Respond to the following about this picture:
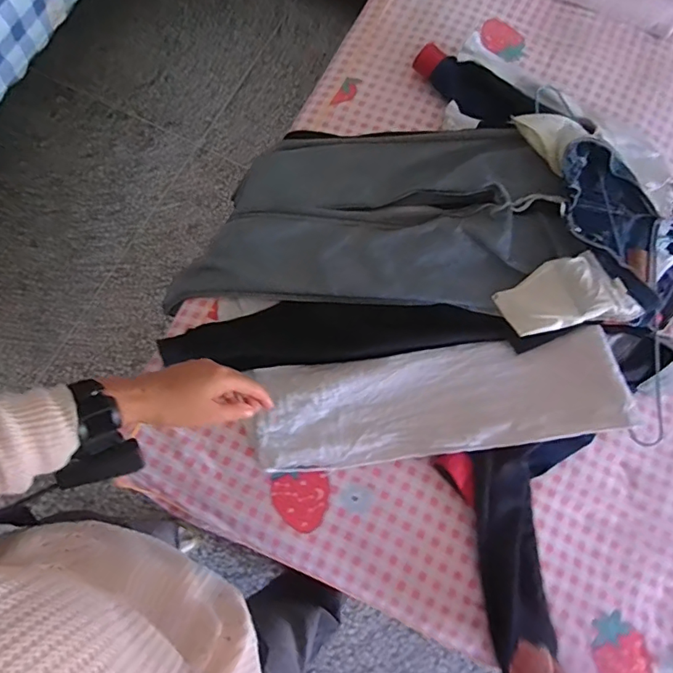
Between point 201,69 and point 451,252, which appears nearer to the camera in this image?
point 451,252

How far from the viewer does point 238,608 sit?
1.490 feet

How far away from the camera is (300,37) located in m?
1.811

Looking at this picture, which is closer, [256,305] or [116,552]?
[116,552]

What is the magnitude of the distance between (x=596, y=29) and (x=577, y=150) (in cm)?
57.8

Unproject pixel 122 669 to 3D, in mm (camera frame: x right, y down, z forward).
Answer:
(-102, 158, 231)

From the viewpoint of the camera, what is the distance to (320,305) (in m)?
0.927

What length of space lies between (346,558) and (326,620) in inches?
5.85

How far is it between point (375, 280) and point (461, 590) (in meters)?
0.563

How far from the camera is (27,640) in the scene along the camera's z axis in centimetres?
20.4

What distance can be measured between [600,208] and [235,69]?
1387 mm

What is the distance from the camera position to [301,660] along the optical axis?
72.5 cm

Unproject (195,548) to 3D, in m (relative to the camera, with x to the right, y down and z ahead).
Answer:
(-0.372, 0.560, 1.283)

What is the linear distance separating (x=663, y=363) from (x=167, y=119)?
5.310ft

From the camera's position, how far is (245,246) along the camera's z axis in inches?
38.50

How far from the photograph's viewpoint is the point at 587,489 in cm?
89.6

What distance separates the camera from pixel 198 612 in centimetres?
41.8

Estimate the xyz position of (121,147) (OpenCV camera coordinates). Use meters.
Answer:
(-0.720, -0.634, 1.630)

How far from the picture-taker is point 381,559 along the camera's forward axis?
0.827m

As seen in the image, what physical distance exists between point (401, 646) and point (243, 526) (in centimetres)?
71.0

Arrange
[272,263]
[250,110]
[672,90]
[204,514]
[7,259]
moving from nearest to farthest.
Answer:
1. [204,514]
2. [272,263]
3. [672,90]
4. [7,259]
5. [250,110]

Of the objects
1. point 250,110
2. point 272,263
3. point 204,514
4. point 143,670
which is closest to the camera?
point 143,670
